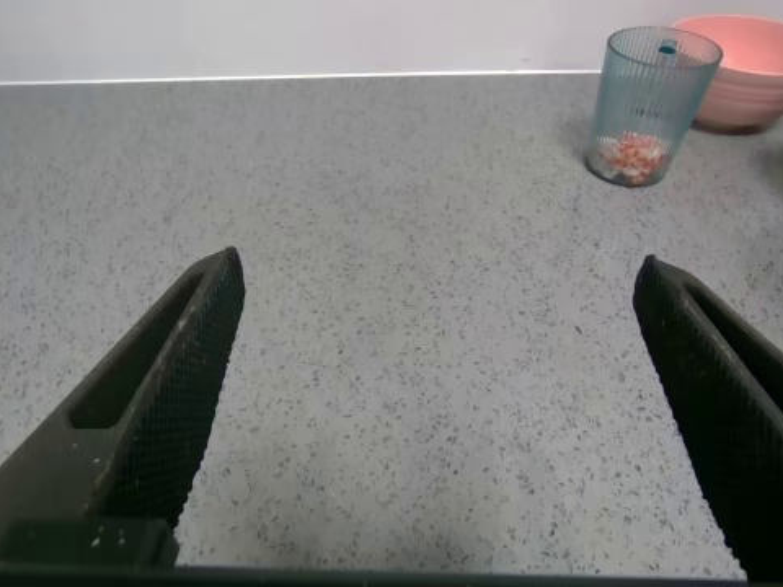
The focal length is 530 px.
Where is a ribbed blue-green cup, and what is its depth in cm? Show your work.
Pixel: (646, 137)
Opposite edges: (597, 97), (694, 116)
Apparent size = √((694 − 597)² + (116 − 97)²) = 99 px
Actual size ≈ 7.6 cm
Depth = focal length × actual size ÷ apparent size = 530 × 7.6 ÷ 99 = 40.7 cm
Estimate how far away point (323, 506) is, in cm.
26.7
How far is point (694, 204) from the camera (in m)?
0.442
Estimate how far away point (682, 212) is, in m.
0.435
